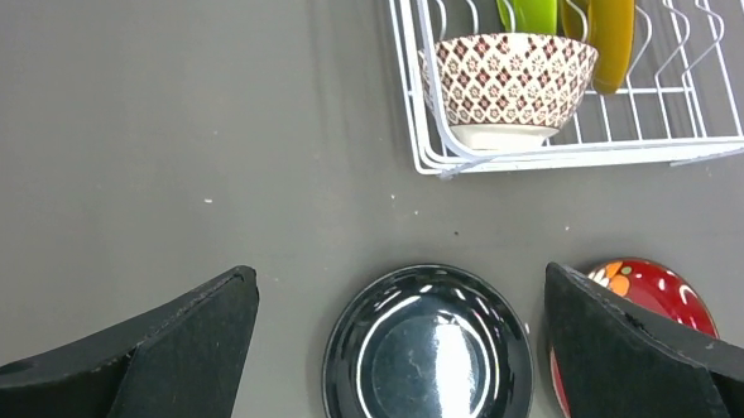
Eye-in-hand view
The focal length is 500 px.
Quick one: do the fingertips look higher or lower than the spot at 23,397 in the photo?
The fingertips are higher in the photo.

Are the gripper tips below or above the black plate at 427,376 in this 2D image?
The gripper tips appear above the black plate at 427,376 in the 2D image.

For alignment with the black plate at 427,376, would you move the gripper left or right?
Pretty sure it's right.

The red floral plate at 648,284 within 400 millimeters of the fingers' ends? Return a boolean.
True

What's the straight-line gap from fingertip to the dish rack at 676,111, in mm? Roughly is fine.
I estimate 423 millimeters.

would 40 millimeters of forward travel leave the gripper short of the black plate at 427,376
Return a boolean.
True

